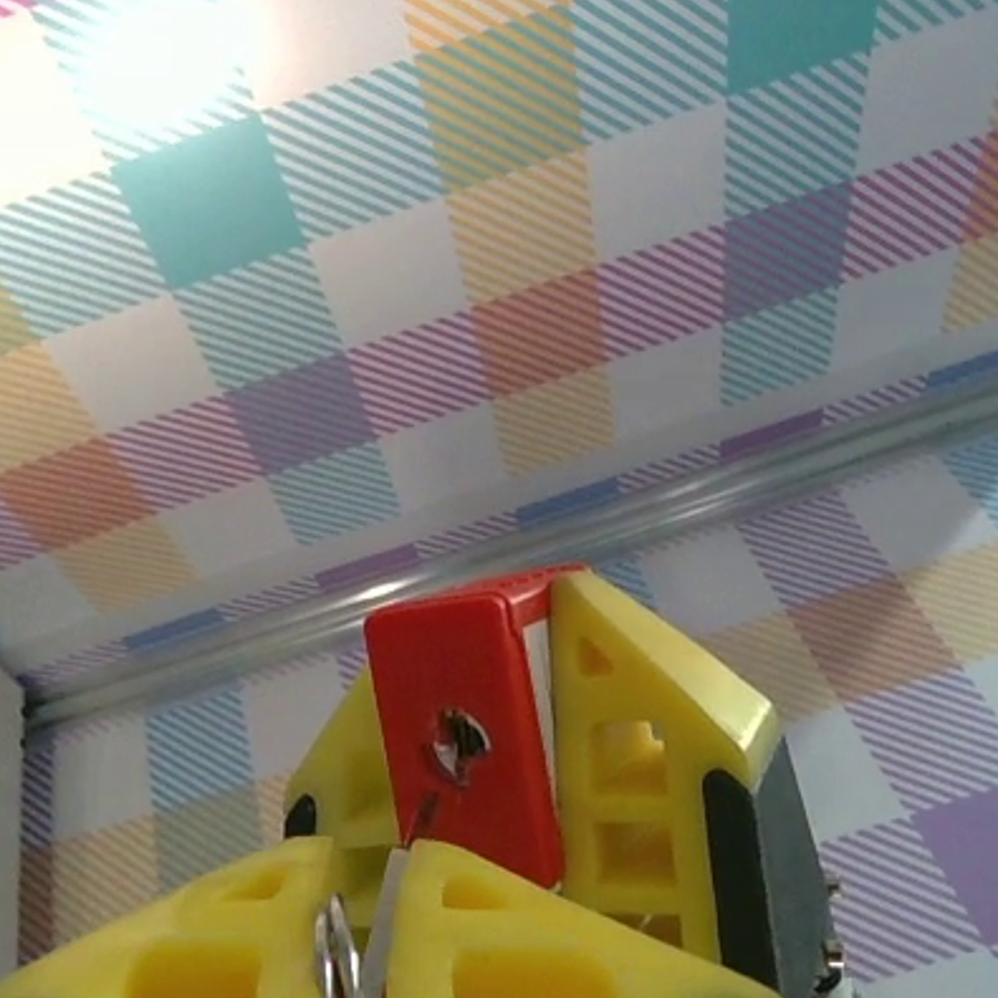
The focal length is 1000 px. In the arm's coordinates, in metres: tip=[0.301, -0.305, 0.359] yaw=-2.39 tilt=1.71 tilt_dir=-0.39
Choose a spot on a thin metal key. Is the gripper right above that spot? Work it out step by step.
Thin metal key: at (339, 984)
Going straight down, the gripper lands: left of the image
Error right in the image ~ -0.006 m (measured parallel to the ground, though from here the point appears right of the landing spot)
Error up in the image ~ -0.026 m
Image right, in the arm's axes = (cos(yaw), sin(yaw)) = (cos(-2.39), sin(-2.39)) = (-0.731, -0.683)
Image up, in the arm's axes = (-sin(yaw), cos(yaw)) = (0.683, -0.731)
Move = error right * image right + error up * image up = -0.006 * (-0.731, -0.683) + (-0.026) * (0.683, -0.731) = (-0.013, 0.023) m
Goal = tip + move = (0.301, -0.305) + (-0.013, 0.023) = (0.288, -0.282) m
Length of the move = sqrt((-0.013)**2 + 0.023**2) = 0.026 m
Lined up (within 0.02 m)? 0.026 >= 0.02, so no
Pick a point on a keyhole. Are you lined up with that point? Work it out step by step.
Keyhole: at (456, 736)
Going straight down, the gripper lands: left of the image
Error right in the image ~ -0.004 m
Error up in the image ~ 0.037 m
Image right, in the arm's axes = (cos(yaw), sin(yaw)) = (cos(-2.39), sin(-2.39)) = (-0.731, -0.683)
Image up, in the arm's axes = (-sin(yaw), cos(yaw)) = (0.683, -0.731)
Move = error right * image right + error up * image up = -0.004 * (-0.731, -0.683) + 0.037 * (0.683, -0.731) = (0.028, -0.024) m
Goal = tip + move = (0.301, -0.305) + (0.028, -0.024) = (0.329, -0.329) m
Length of the move = sqrt(0.028**2 + (-0.024)**2) = 0.037 m
Lined up (within 0.02 m)? 0.037 >= 0.02, so no
